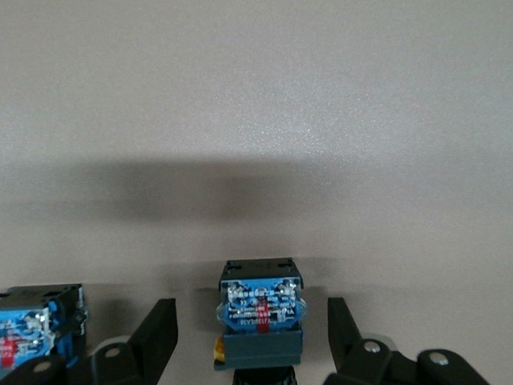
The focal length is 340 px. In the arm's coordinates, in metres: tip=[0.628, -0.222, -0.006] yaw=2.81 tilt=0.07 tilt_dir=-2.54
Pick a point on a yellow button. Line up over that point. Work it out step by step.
Yellow button: at (259, 311)
Where the gripper would land: (251, 310)
Offset right in the picture ≈ 0.004 m
Offset up in the picture ≈ 0.011 m
Picture right, in the arm's axes = (cos(yaw), sin(yaw)) = (cos(2.81), sin(2.81)) = (-0.946, 0.326)
Picture up, in the arm's axes = (-sin(yaw), cos(yaw)) = (-0.326, -0.946)
Move = offset right × picture right + offset up × picture up = 0.004 × (-0.946, 0.326) + 0.011 × (-0.326, -0.946) = (-0.007, -0.009) m
New position = tip + move = (0.628, -0.222) + (-0.007, -0.009) = (0.621, -0.231) m
Length of the move = √((-0.007)² + (-0.009)²) = 0.011 m
Lined up already (within 0.02 m)? 0.011 < 0.02, so yes
